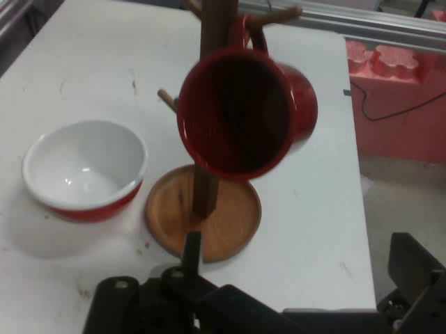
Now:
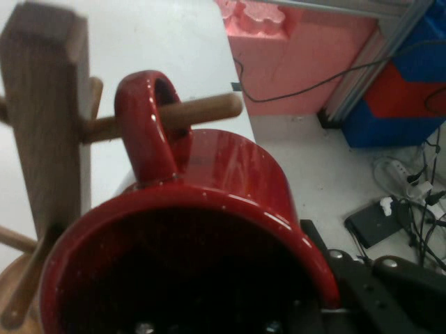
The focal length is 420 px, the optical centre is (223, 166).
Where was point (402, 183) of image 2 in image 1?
out of view
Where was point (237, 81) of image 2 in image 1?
[348, 88]
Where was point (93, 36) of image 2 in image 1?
hidden
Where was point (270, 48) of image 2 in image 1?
[401, 91]
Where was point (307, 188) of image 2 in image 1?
[430, 231]
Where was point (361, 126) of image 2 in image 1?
out of view
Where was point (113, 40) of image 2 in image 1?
hidden
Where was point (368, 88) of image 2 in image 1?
out of view
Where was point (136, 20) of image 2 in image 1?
[276, 44]
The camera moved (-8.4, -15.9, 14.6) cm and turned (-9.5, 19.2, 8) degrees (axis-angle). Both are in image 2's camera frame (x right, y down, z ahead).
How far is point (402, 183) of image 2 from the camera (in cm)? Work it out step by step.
In image 1: out of view, so can't triangulate
Depth ≈ 140.4 cm
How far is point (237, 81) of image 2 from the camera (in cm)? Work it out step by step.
In image 1: (348, 88)
Lens distortion: small
Without the rotation = (348, 88) rotated by (9.5, -19.2, -8) degrees = (189, 10)
Parallax in y = 10 − 81 = -71 px
Pixels from centre = 10 − 166 = -156 px
Depth = (focal length × move down − pixels from centre × move ahead) ÷ parallax = (420 × (-15.9) − (-156) × 14.6) ÷ (-71) = (-6678 − (-2277.6)) ÷ (-71) = -4400.4 ÷ (-71) = 62.0 cm
